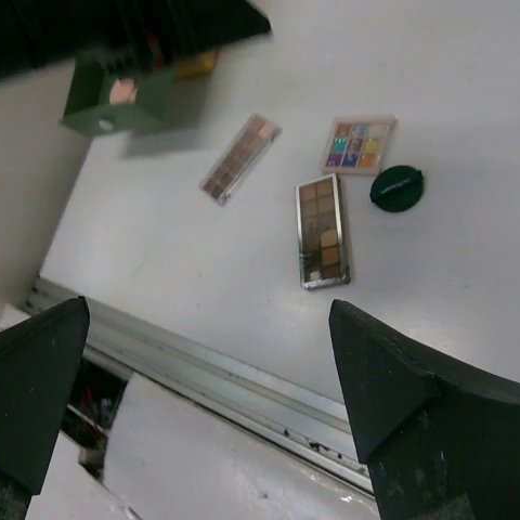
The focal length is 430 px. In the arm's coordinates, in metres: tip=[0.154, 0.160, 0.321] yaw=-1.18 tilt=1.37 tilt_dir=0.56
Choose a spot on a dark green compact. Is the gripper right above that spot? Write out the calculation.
Dark green compact: at (398, 189)
Spot straight below the gripper: (437, 396)
Gap right in the image ≈ 0.004 m
Gap up in the image ≈ 0.201 m
Image right, in the arm's axes = (cos(yaw), sin(yaw)) = (cos(-1.18), sin(-1.18)) = (0.381, -0.925)
Image up, in the arm's axes = (-sin(yaw), cos(yaw)) = (0.925, 0.381)
Move = gap right · image right + gap up · image up = 0.004 · (0.381, -0.925) + 0.201 · (0.925, 0.381) = (0.187, 0.073) m
New position = tip + move = (0.154, 0.160) + (0.187, 0.073) = (0.341, 0.233) m
Length of the move = √(0.187² + 0.073²) = 0.201 m
Lined up (within 0.02 m)? 0.201 ≥ 0.02, so no
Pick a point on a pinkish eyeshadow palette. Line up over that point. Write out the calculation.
Pinkish eyeshadow palette: at (359, 140)
Spot straight below the gripper: (437, 396)
Gap right in the image ≈ -0.027 m
Gap up in the image ≈ 0.278 m
Image right, in the arm's axes = (cos(yaw), sin(yaw)) = (cos(-1.18), sin(-1.18)) = (0.381, -0.925)
Image up, in the arm's axes = (-sin(yaw), cos(yaw)) = (0.925, 0.381)
Move = gap right · image right + gap up · image up = -0.027 · (0.381, -0.925) + 0.278 · (0.925, 0.381) = (0.247, 0.131) m
New position = tip + move = (0.154, 0.160) + (0.247, 0.131) = (0.401, 0.291) m
Length of the move = √(0.247² + 0.131²) = 0.280 m
Lined up before moving (within 0.02 m)? 0.280 ≥ 0.02, so no
